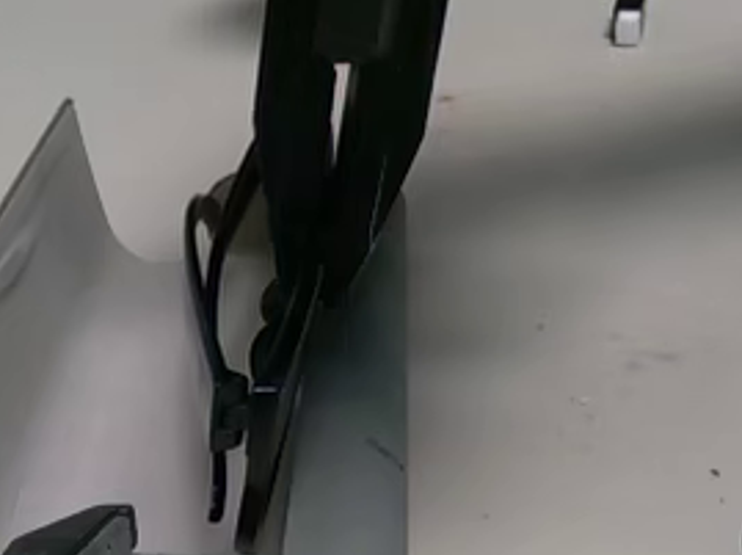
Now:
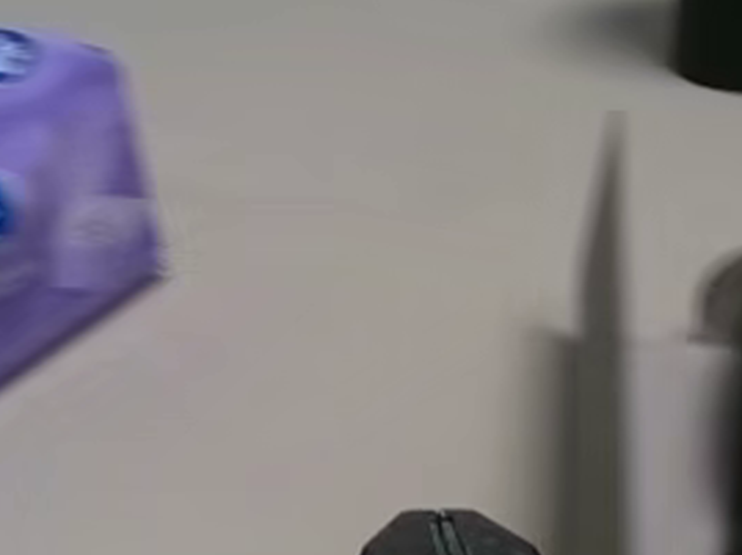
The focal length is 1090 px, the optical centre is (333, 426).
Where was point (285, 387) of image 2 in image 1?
out of view
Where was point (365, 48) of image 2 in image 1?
[34, 48]
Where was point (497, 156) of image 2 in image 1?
[115, 130]
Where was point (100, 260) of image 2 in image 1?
out of view
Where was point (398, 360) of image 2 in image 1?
out of view
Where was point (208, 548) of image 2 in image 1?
out of view
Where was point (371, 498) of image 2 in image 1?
out of view
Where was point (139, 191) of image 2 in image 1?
out of view
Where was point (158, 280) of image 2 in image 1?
out of view
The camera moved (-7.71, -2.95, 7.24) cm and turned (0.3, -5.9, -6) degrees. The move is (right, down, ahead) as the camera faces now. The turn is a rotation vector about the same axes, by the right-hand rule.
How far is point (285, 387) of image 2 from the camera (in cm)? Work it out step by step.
In image 1: out of view, so can't triangulate
Depth by eye ≈ 24.5 cm
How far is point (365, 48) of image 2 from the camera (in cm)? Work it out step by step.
In image 1: (34, 48)
Lens distortion: small
With the camera's turn undone = (34, 48) rotated by (-0.3, 5.9, 6) degrees = (192, 39)
Parallax in x = 192 − 365 = -173 px
Pixels from centre = 192 − 333 = -141 px
Depth = (focal length × move right − pixels from centre × move ahead) ÷ parallax = (1090 × (-7.71) − (-141) × 7.24) ÷ (-173) = (-8403.9 − (-1020.84)) ÷ (-173) = -7383.06 ÷ (-173) = 42.7 cm
